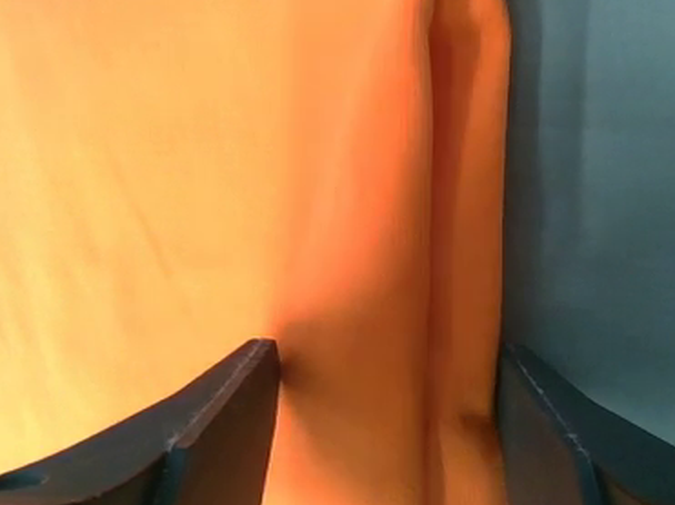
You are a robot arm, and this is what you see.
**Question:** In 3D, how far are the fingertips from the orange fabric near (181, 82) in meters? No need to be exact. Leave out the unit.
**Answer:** 0.08

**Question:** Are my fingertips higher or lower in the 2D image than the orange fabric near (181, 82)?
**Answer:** lower

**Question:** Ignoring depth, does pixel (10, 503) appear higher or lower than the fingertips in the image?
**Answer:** lower

